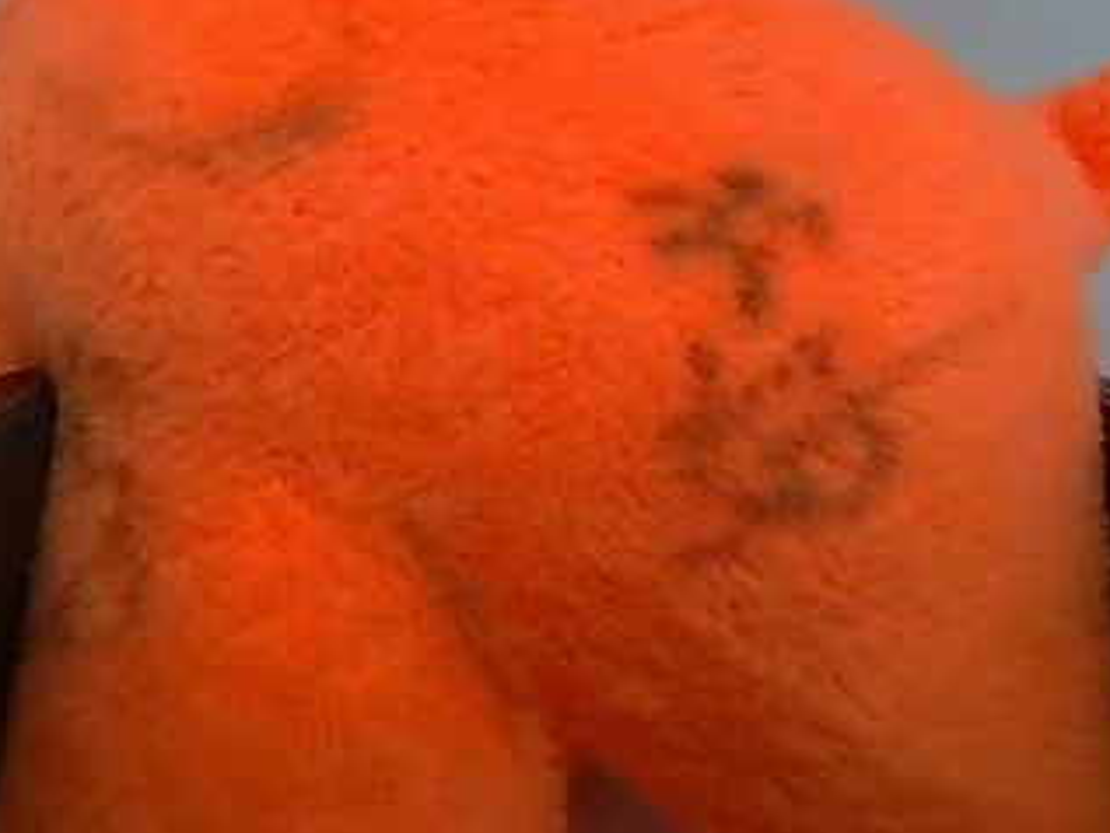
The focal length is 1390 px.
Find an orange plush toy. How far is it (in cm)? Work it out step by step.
Pixel: (519, 446)
Endpoints: (54, 441), (1097, 441)
Size in the image = 1097 − 54 = 1043 px
Physical size ≈ 6.4 cm
Distance from the camera = focal length × physical size / size in the image = 1390 × 6.4 / 1043 = 8.5 cm
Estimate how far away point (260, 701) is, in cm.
7.9
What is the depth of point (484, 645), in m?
0.08
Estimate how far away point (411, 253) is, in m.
0.08
